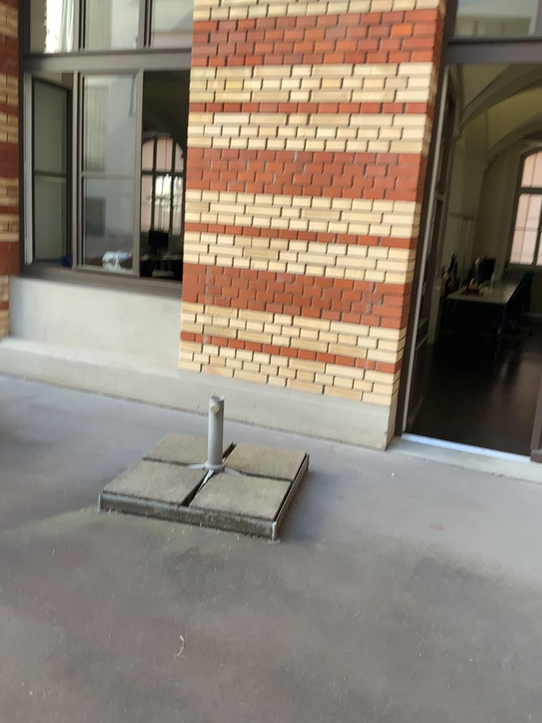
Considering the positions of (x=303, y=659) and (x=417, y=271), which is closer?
(x=303, y=659)

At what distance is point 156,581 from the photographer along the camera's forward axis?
97.9 inches

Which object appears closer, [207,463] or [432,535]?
[432,535]

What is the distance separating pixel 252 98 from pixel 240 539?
108 inches

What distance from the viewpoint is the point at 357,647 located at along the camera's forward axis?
2192 mm

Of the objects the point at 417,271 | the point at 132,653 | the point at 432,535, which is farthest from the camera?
the point at 417,271

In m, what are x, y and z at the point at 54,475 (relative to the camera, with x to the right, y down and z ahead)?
(-1.14, 0.60, 3.36)

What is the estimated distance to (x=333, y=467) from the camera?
375 centimetres

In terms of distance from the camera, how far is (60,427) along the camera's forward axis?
407 centimetres

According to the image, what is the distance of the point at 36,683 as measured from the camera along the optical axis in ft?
6.33

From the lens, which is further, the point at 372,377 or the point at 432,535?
the point at 372,377

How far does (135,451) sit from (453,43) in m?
3.05

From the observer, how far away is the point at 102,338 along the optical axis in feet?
16.3

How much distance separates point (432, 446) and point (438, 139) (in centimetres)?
193

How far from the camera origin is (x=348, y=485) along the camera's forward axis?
352 cm

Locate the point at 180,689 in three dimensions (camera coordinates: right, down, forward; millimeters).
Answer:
(-274, 992, 1943)

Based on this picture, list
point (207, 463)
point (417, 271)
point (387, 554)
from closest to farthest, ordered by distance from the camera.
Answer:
point (387, 554)
point (207, 463)
point (417, 271)

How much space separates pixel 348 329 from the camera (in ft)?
13.4

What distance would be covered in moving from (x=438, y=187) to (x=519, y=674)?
2.90 meters

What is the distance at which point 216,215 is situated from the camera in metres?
4.31

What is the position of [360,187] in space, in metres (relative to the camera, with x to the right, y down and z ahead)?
(0.55, -1.06, 3.91)

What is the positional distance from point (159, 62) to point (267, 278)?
1.81 m

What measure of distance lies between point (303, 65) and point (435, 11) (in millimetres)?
807
